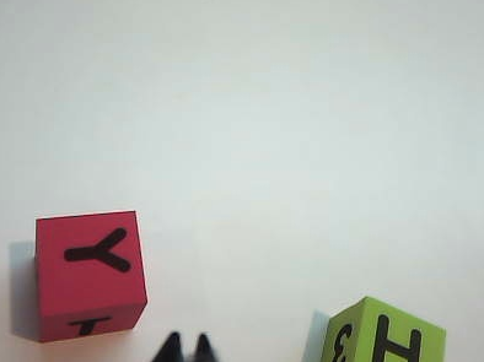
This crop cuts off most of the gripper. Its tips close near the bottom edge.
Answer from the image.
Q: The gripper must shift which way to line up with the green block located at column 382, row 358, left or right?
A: Right.
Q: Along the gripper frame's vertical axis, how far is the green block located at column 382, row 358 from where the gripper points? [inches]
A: 6.7 inches down.
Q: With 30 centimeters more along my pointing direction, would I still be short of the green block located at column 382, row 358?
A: No.
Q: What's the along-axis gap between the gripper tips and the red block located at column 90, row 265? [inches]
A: About 5.7 inches.
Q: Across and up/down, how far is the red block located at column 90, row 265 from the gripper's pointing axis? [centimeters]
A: 6.7 centimeters to the left, then 11.1 centimeters down.
